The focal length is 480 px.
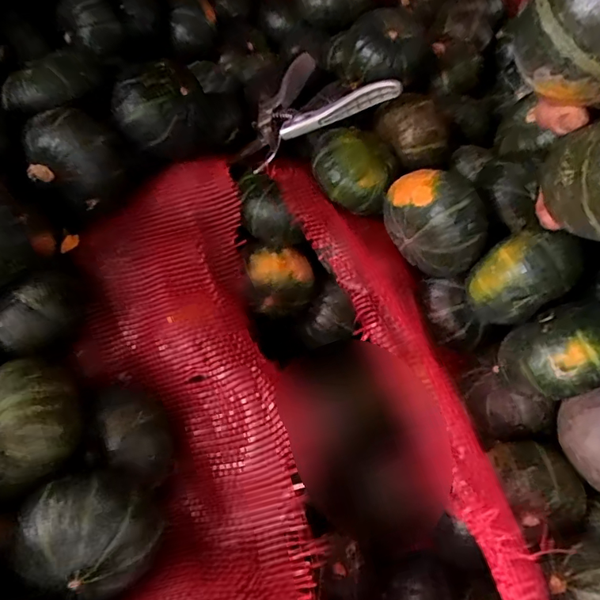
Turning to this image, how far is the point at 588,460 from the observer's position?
1.215ft

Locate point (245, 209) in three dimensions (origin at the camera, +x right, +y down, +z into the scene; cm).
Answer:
(-5.1, -8.6, 45.1)

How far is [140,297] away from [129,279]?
2.1 cm

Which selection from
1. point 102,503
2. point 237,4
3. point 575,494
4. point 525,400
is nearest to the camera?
point 102,503

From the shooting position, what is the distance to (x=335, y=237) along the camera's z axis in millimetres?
424

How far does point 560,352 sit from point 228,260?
0.29m

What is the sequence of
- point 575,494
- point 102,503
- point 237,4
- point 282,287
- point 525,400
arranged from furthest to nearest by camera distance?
point 237,4
point 282,287
point 525,400
point 575,494
point 102,503

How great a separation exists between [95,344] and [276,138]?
0.855 feet

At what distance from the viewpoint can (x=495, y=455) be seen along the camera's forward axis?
397 millimetres

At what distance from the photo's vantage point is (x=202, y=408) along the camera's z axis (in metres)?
0.39

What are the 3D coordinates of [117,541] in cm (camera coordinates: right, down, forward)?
(-11.6, 15.3, 30.2)

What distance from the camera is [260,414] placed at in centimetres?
37.1

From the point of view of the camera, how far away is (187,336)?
39.6cm

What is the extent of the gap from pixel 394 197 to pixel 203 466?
0.28 metres

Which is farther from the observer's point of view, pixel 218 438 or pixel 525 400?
pixel 525 400

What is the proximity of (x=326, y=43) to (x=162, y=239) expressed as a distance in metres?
0.43

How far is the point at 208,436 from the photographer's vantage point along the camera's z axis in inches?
15.17

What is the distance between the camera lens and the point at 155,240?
0.44 meters

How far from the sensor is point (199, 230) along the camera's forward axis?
44.0cm

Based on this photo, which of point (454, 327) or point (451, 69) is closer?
point (454, 327)

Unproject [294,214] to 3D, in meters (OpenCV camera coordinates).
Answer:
(-0.005, -0.079, 0.436)

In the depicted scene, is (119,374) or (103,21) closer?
(119,374)

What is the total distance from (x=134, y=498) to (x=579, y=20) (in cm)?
35.8
